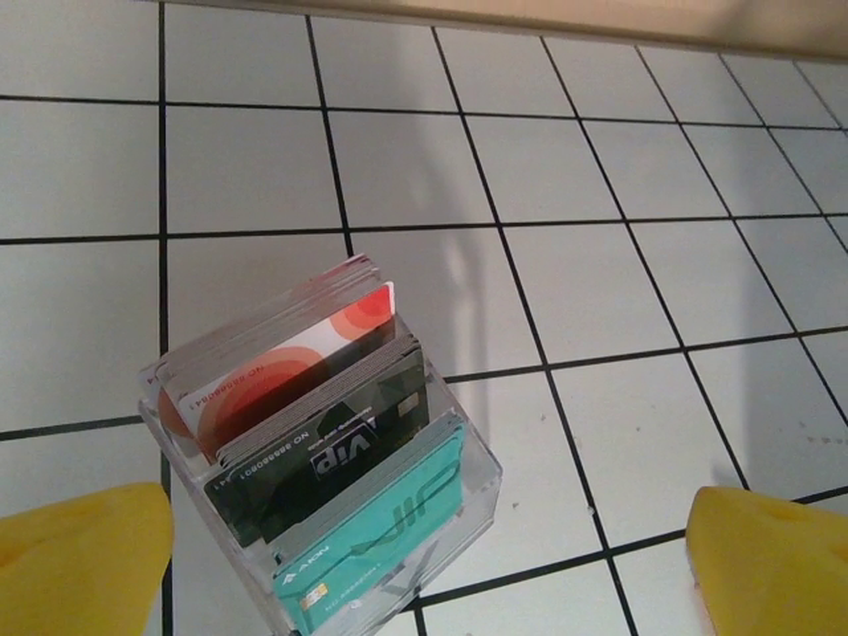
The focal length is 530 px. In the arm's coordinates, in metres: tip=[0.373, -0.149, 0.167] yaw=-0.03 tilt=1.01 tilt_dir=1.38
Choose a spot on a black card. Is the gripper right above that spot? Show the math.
Black card: at (331, 445)
Spot straight below the gripper: (344, 569)
Error right in the picture ≈ -0.010 m
Error up in the picture ≈ 0.042 m
Picture right, in the arm's axes = (cos(yaw), sin(yaw)) = (cos(-0.03), sin(-0.03)) = (1.000, -0.030)
Picture up, in the arm's axes = (-sin(yaw), cos(yaw)) = (0.030, 1.000)
Move = error right × picture right + error up × picture up = -0.010 × (1.000, -0.030) + 0.042 × (0.030, 1.000) = (-0.009, 0.042) m
Goal = tip + move = (0.373, -0.149) + (-0.009, 0.042) = (0.364, -0.107) m
Distance to move = √((-0.009)² + 0.042²) = 0.043 m
Lined up (within 0.02 m)? 0.043 ≥ 0.02, so no
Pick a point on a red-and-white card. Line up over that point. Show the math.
Red-and-white card: at (304, 351)
Spot straight below the gripper: (344, 569)
Error right in the picture ≈ -0.025 m
Error up in the picture ≈ 0.068 m
Picture right, in the arm's axes = (cos(yaw), sin(yaw)) = (cos(-0.03), sin(-0.03)) = (1.000, -0.030)
Picture up, in the arm's axes = (-sin(yaw), cos(yaw)) = (0.030, 1.000)
Move = error right × picture right + error up × picture up = -0.025 × (1.000, -0.030) + 0.068 × (0.030, 1.000) = (-0.023, 0.069) m
Goal = tip + move = (0.373, -0.149) + (-0.023, 0.069) = (0.350, -0.080) m
Distance to move = √((-0.023)² + 0.069²) = 0.073 m
Lined up before moving (within 0.02 m)? 0.073 ≥ 0.02, so no
